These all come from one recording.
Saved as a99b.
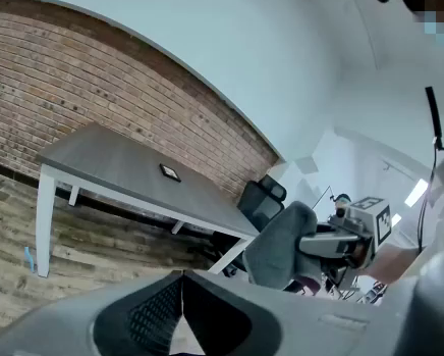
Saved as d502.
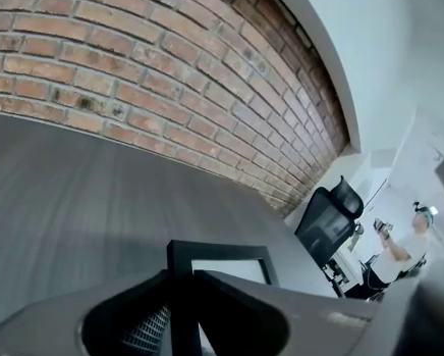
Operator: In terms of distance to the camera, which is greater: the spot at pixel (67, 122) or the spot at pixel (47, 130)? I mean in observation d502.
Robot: spot at pixel (67, 122)
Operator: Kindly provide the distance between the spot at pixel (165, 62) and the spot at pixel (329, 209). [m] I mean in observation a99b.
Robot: 3.72
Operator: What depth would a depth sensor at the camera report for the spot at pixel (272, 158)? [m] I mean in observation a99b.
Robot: 2.00
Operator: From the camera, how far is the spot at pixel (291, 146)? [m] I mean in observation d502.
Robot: 0.84
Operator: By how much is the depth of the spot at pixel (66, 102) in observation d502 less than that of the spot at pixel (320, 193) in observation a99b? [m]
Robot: 2.39
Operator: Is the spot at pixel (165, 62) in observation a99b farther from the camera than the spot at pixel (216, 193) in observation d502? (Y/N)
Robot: Y.
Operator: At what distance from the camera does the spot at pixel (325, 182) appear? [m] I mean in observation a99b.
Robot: 2.58
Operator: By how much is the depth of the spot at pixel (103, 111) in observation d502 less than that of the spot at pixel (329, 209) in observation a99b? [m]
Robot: 2.73
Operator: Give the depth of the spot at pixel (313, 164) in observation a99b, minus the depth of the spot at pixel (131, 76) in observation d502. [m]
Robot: 1.57
